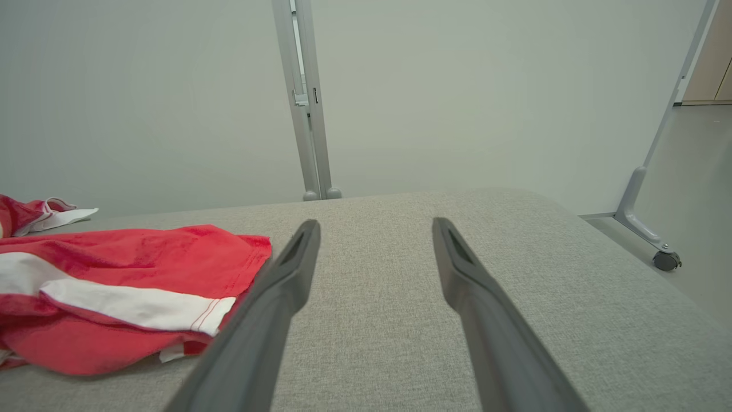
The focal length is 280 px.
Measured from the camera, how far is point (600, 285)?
27.2cm

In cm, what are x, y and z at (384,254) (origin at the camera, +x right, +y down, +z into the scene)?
(2.1, 5.6, 32.0)

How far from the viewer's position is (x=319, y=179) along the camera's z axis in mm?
781

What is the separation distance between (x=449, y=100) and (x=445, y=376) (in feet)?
2.155

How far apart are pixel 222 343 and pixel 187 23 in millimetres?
744

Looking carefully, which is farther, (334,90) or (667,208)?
(667,208)

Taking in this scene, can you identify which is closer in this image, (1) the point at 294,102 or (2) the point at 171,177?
(1) the point at 294,102

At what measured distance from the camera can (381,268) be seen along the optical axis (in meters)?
0.301

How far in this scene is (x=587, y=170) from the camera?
33.02 inches

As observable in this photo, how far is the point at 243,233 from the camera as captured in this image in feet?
1.220

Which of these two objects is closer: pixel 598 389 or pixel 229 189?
pixel 598 389

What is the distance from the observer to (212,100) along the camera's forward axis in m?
0.652

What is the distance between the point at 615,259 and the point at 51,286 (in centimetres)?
54.2

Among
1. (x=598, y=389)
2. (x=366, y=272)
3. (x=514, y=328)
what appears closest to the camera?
(x=514, y=328)

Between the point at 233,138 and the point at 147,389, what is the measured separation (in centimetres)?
60.9

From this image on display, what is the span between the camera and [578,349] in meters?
0.214

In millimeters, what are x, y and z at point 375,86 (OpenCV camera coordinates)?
(23, -288, 679)

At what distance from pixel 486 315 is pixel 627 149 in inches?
42.53

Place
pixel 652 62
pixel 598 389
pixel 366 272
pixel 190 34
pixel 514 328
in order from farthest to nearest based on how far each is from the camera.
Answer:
1. pixel 652 62
2. pixel 190 34
3. pixel 366 272
4. pixel 598 389
5. pixel 514 328

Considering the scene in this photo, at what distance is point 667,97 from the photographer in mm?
748

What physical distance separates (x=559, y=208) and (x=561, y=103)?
1.511 ft

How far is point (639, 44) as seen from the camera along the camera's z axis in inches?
26.61

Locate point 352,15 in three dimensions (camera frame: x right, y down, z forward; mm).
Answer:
(-29, -414, 605)
